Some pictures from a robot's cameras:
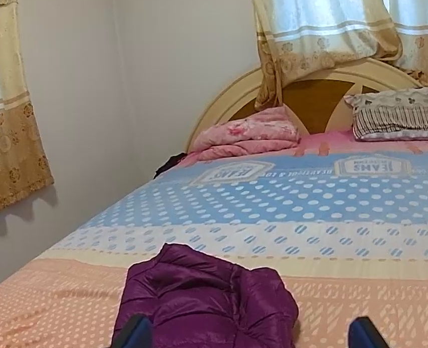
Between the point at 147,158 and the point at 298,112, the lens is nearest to the point at 298,112.
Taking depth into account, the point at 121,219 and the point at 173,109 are 1.50 metres apart.
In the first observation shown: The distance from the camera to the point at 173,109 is 2.41 metres.
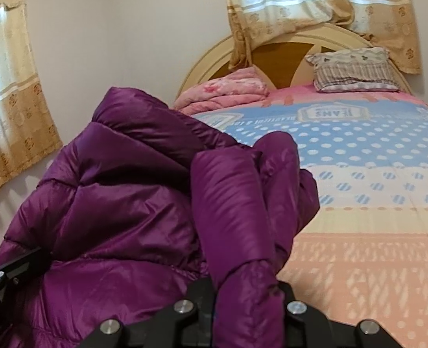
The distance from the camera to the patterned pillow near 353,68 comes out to 1.25 metres.
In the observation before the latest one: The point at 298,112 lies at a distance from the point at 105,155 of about 1.44 metres.
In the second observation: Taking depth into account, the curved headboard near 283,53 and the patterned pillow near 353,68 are 0.54 metres apart.
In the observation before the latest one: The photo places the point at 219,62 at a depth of 2.13 metres.
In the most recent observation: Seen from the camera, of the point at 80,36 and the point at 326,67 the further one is the point at 80,36.
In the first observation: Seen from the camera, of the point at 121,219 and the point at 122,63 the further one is the point at 122,63.
